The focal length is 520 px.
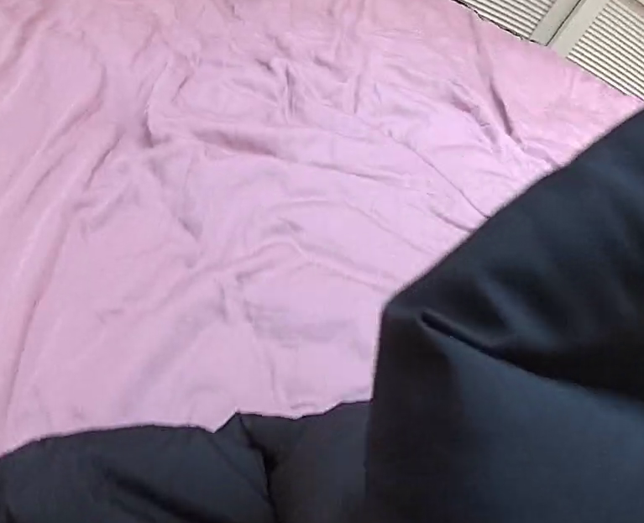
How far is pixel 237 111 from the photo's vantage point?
42.9 cm

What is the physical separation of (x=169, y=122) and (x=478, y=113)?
1.257 feet

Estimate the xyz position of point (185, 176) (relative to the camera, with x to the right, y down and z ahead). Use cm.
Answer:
(-9.3, -6.0, 34.5)

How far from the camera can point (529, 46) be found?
34.16 inches

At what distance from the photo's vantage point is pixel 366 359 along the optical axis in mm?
306

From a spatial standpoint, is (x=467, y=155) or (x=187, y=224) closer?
(x=187, y=224)

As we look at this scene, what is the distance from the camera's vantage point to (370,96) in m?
0.533

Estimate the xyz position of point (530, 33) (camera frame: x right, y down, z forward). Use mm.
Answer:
(471, -598, 1140)

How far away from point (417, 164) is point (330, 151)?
90mm

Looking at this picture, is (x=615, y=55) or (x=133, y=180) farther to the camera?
(x=615, y=55)

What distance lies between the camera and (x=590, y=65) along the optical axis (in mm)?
1153

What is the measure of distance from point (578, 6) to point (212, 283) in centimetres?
119.1

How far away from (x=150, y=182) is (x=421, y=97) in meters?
0.362

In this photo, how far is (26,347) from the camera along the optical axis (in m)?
0.222

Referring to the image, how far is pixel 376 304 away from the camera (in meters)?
0.339

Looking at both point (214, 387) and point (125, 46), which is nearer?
point (214, 387)

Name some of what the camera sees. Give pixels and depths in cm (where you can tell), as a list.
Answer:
- pink sheet (46, 217): 27.8 cm
- black puffer jacket (634, 285)

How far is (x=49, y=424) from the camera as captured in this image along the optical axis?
0.670 ft
